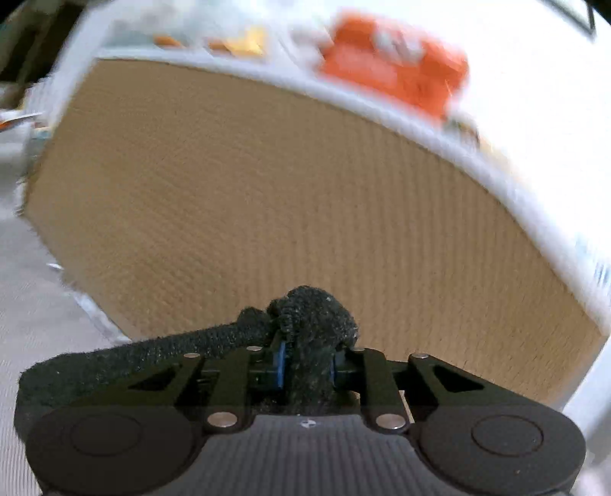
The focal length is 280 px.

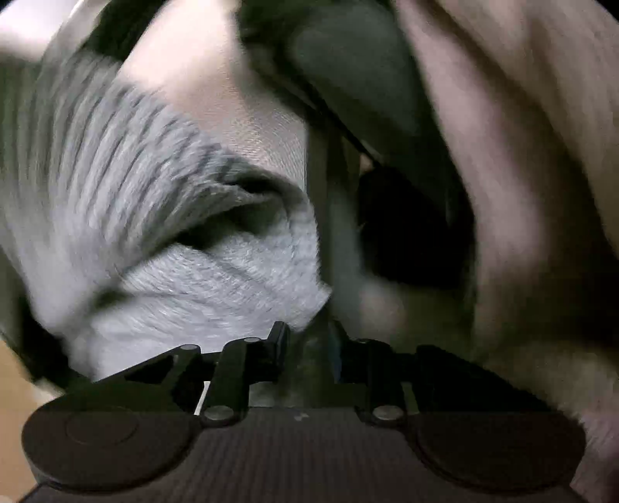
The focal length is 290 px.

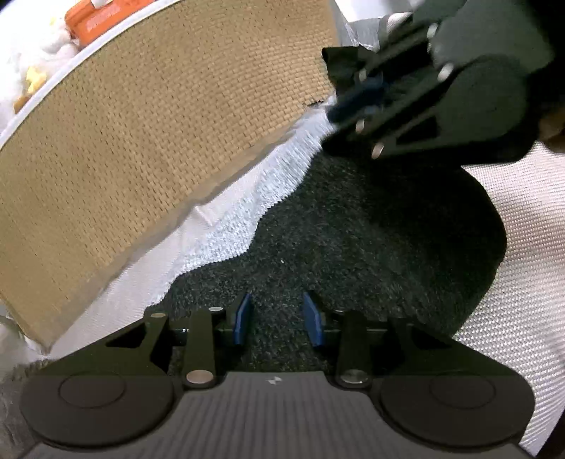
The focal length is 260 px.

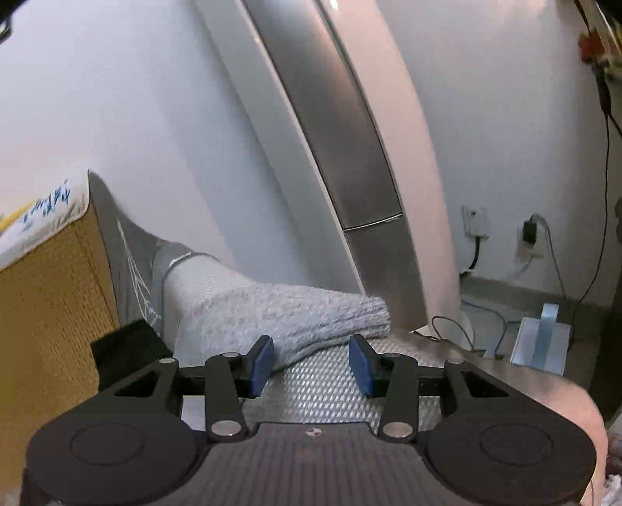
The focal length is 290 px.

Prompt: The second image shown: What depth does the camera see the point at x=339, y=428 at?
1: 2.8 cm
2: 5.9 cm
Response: 2

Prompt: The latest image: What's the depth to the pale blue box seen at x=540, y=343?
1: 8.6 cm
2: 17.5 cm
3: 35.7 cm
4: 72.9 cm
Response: 3

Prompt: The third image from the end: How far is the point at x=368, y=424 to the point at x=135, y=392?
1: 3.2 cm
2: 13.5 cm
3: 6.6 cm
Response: 3

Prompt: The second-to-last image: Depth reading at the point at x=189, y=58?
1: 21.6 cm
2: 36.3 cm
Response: 2

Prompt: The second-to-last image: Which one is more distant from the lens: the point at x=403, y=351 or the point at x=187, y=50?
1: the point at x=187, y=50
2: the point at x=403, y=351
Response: 1

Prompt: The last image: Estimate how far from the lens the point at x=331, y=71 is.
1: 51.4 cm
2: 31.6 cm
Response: 1

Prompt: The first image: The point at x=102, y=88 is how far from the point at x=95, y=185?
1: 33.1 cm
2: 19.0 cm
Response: 2

